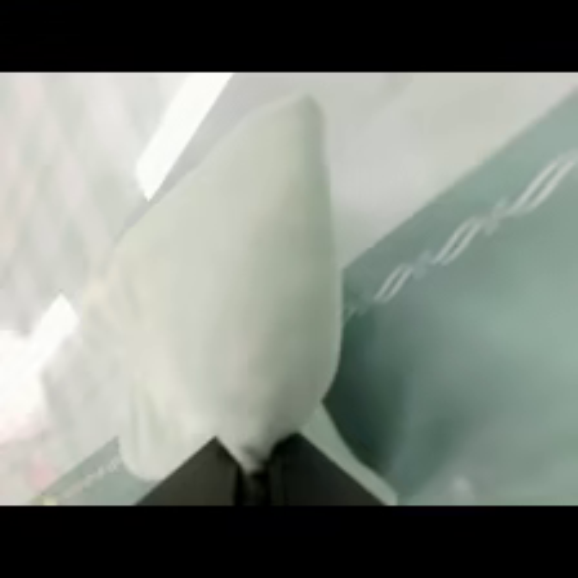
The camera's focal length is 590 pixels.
Between point column 396, row 336 and point column 117, row 158, the one that comes first in depth is point column 396, row 336.
The scene depth at point column 390, row 130 is 9 inches.
Seen from the camera, point column 396, row 261 lies at a depth of 10 inches.
Looking through the camera, point column 424, row 267 is about 9 inches away.
